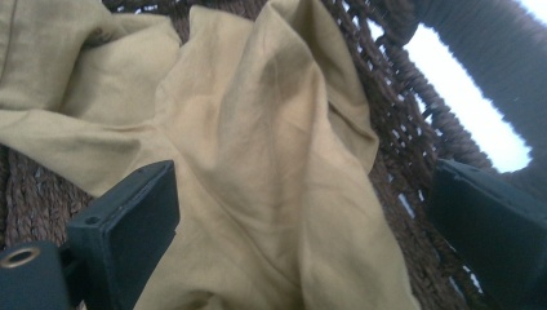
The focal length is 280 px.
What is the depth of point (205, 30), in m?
0.179
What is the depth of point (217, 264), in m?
0.126
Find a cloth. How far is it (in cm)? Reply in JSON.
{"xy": [258, 160], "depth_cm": 13.2}
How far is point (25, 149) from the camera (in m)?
0.142
